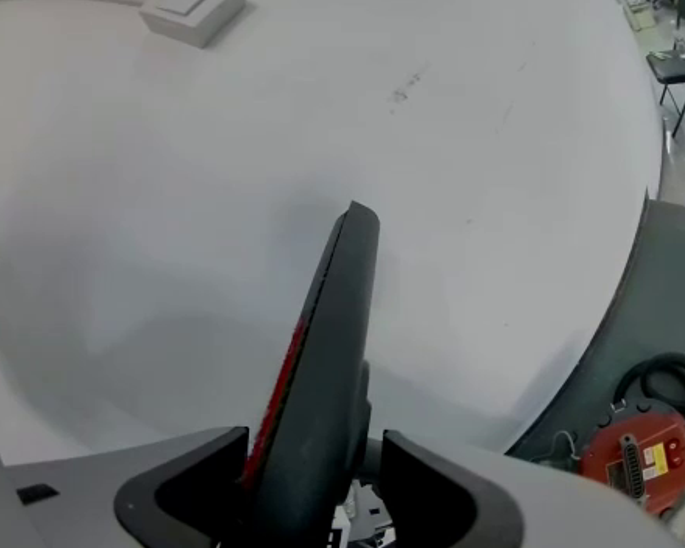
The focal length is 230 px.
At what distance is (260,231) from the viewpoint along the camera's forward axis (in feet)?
0.855

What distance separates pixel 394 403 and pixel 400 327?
0.480 feet

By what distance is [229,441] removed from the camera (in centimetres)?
7.9

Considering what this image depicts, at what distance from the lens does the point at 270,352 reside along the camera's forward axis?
0.950 feet

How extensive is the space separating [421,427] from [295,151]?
0.506 metres

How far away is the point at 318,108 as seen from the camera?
0.828 feet

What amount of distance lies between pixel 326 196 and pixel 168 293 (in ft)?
0.723

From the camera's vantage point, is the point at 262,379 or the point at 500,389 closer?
the point at 262,379

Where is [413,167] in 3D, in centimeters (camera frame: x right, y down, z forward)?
(9.2, -13.9, 29.8)

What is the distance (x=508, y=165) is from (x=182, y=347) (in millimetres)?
561

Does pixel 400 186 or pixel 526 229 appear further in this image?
pixel 526 229

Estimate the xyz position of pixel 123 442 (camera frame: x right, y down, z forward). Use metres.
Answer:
(-0.375, 0.276, 0.233)

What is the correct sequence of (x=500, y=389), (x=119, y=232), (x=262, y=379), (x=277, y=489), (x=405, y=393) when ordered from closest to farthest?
(x=277, y=489), (x=119, y=232), (x=262, y=379), (x=405, y=393), (x=500, y=389)

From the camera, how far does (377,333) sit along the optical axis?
326mm

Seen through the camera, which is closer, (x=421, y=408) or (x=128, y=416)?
(x=128, y=416)

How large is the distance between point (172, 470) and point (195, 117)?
31.3 cm

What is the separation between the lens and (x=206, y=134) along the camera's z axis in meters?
0.223

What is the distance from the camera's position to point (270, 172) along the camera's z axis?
0.826 feet

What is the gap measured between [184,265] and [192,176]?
101mm

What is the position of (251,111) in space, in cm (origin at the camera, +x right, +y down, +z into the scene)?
(-9.5, -18.6, 23.2)

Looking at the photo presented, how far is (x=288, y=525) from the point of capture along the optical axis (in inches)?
2.08

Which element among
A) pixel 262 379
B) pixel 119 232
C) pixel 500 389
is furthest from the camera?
pixel 500 389

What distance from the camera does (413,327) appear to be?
343mm
